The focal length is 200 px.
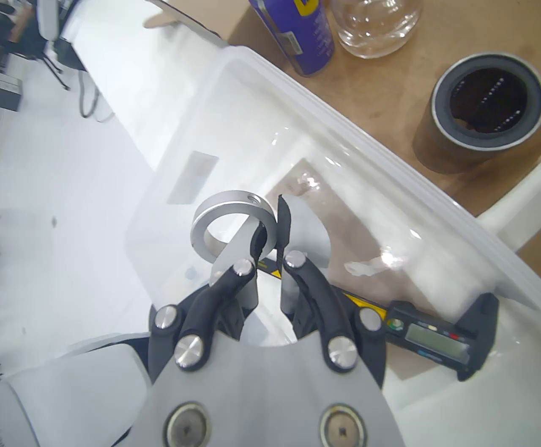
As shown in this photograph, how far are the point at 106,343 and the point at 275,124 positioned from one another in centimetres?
55.3

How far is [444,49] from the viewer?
14.5 centimetres

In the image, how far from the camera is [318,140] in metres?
0.195

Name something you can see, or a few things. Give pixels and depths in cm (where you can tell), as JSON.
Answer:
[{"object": "silver ring", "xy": [230, 202]}, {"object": "black bearing", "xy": [440, 127], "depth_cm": 9.8}]

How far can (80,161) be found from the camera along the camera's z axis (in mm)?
2059

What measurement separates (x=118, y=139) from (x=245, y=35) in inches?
83.87

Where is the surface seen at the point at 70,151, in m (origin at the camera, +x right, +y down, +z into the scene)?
(-2.283, -0.728, 2.166)

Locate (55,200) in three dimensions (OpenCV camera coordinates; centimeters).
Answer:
(-268.7, -18.6, 235.4)

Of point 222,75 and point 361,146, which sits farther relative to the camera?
point 222,75

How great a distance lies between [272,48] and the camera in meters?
0.189

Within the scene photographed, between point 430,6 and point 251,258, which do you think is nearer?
point 251,258

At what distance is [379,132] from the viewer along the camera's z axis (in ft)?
0.562

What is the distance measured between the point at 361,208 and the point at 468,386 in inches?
6.62

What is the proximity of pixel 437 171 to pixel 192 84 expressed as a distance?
30.8 centimetres

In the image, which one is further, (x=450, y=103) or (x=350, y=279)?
(x=350, y=279)

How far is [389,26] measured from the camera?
132mm

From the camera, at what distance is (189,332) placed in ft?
0.201

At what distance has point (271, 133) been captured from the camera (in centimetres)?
22.0
